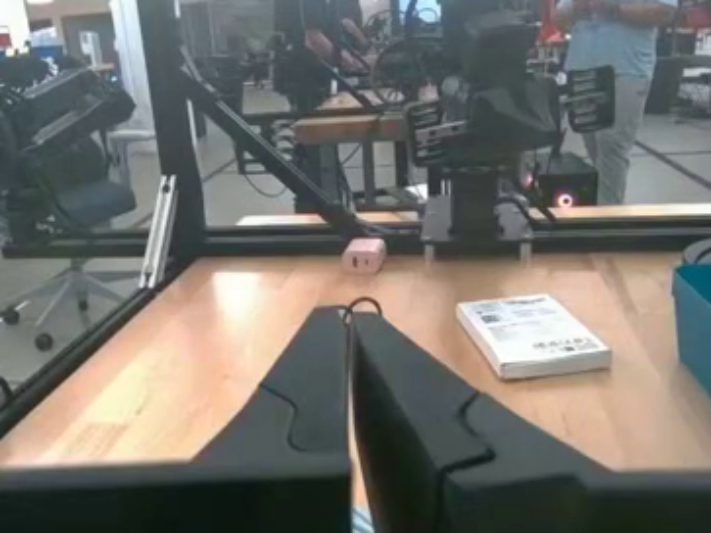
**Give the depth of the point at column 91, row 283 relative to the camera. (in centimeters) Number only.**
314.0

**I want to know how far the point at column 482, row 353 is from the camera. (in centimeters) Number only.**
52.9

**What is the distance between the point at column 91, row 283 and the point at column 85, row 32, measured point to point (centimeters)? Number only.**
248.3

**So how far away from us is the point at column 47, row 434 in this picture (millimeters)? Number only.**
450

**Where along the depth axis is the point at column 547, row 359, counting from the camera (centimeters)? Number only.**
48.7

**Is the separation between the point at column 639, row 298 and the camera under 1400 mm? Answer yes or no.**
yes

